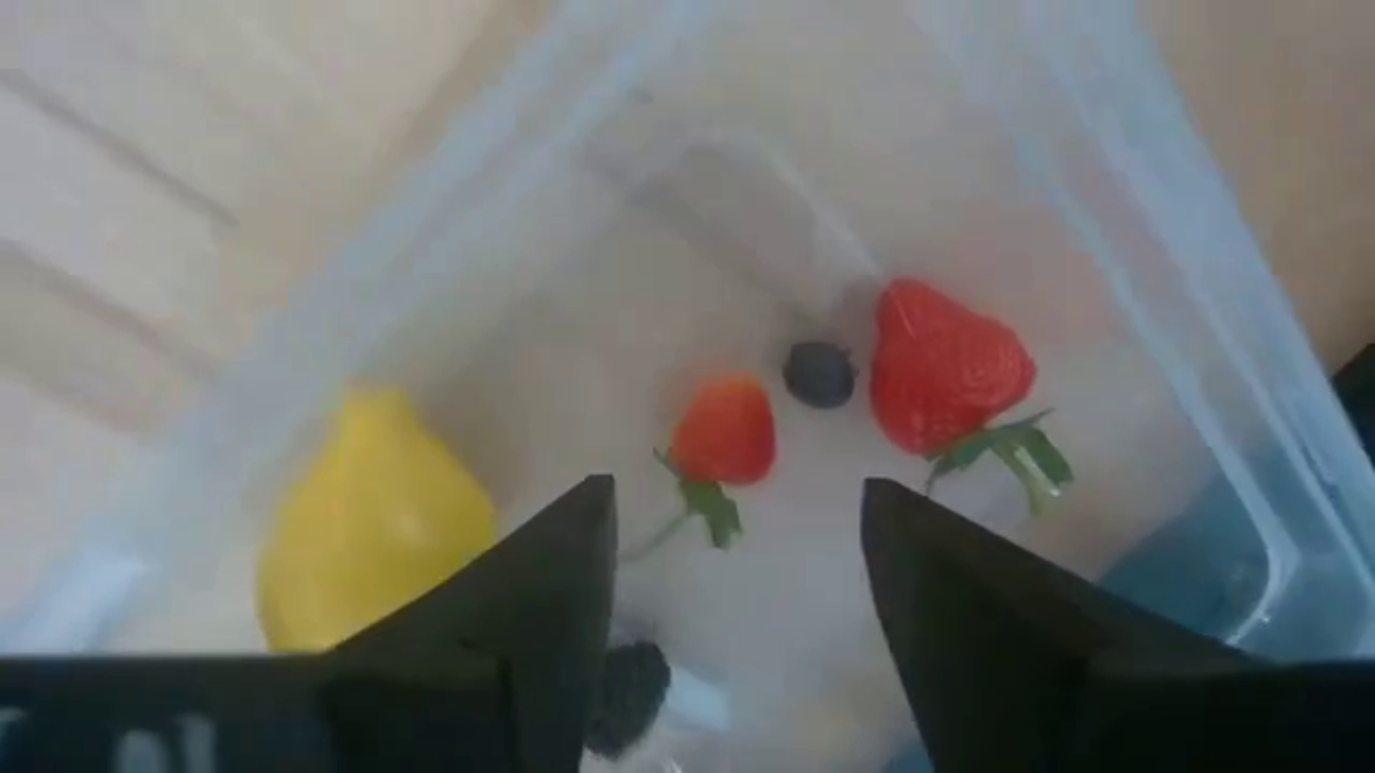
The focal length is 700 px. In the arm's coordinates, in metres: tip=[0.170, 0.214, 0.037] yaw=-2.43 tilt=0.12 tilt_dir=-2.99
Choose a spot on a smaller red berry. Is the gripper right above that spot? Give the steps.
Smaller red berry: pixel (722, 430)
Spot straight below the gripper: (713, 381)
Error right in the image ≈ 0.001 m
Error up in the image ≈ -0.009 m
Image right, in the arm's axes = (cos(yaw), sin(yaw)) = (cos(-2.43), sin(-2.43)) = (-0.757, -0.653)
Image up, in the arm's axes = (-sin(yaw), cos(yaw)) = (0.653, -0.757)
Move = error right × image right + error up × image up = 0.001 × (-0.757, -0.653) + (-0.009) × (0.653, -0.757) = (-0.007, 0.006) m
Goal = tip + move = (0.170, 0.214) + (-0.007, 0.006) = (0.163, 0.220) m
Distance to move = √((-0.007)² + 0.006²) = 0.009 m
Lined up (within 0.02 m)? 0.009 < 0.02, so yes
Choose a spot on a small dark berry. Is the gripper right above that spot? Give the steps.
Small dark berry: pixel (817, 374)
Spot straight below the gripper: (713, 381)
Error right in the image ≈ 0.023 m
Error up in the image ≈ 0.002 m
Image right, in the arm's axes = (cos(yaw), sin(yaw)) = (cos(-2.43), sin(-2.43)) = (-0.757, -0.653)
Image up, in the arm's axes = (-sin(yaw), cos(yaw)) = (0.653, -0.757)
Move = error right × image right + error up × image up = 0.023 × (-0.757, -0.653) + 0.002 × (0.653, -0.757) = (-0.016, -0.017) m
Goal = tip + move = (0.170, 0.214) + (-0.016, -0.017) = (0.154, 0.197) m
Distance to move = √((-0.016)² + (-0.017)²) = 0.023 m
Lined up (within 0.02 m)? 0.023 ≥ 0.02, so no
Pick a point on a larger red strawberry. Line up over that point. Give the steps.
Larger red strawberry: pixel (944, 368)
Spot straight below the gripper: (713, 381)
Error right in the image ≈ 0.040 m
Error up in the image ≈ 0.011 m
Image right, in the arm's axes = (cos(yaw), sin(yaw)) = (cos(-2.43), sin(-2.43)) = (-0.757, -0.653)
Image up, in the arm's axes = (-sin(yaw), cos(yaw)) = (0.653, -0.757)
Move = error right × image right + error up × image up = 0.040 × (-0.757, -0.653) + 0.011 × (0.653, -0.757) = (-0.023, -0.034) m
Goal = tip + move = (0.170, 0.214) + (-0.023, -0.034) = (0.147, 0.180) m
Distance to move = √((-0.023)² + (-0.034)²) = 0.041 m
Lined up before moving (within 0.02 m)? 0.041 ≥ 0.02, so no
